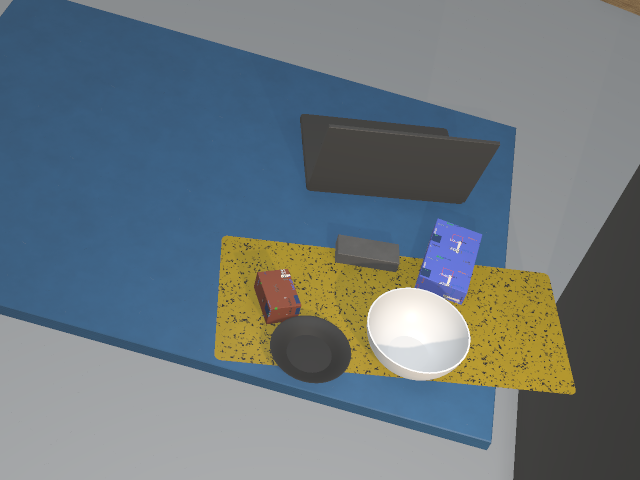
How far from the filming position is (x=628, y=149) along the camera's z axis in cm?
374.3

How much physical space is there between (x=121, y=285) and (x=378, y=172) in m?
0.566

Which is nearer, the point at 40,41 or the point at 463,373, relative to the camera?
the point at 463,373

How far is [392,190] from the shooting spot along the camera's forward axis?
2.032 m

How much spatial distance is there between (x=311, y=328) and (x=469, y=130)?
0.740 m

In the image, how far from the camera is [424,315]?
1.817 metres

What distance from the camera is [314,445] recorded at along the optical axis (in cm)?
259.7

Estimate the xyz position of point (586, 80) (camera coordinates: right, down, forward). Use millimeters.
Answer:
(1093, -654, 4000)

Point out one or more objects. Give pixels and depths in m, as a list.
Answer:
- laptop (391,159): 1.935 m
- bowl (417,333): 1.816 m

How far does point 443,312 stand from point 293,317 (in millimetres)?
278

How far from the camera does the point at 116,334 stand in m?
1.691

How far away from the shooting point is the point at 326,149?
74.76 inches

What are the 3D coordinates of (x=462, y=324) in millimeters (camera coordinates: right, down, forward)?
(259, 153, 1770)

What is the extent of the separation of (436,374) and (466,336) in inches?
4.42

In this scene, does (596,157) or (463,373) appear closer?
(463,373)

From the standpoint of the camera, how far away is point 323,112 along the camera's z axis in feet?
7.229

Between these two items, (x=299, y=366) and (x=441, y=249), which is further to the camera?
(x=441, y=249)

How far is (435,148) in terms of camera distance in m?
1.908
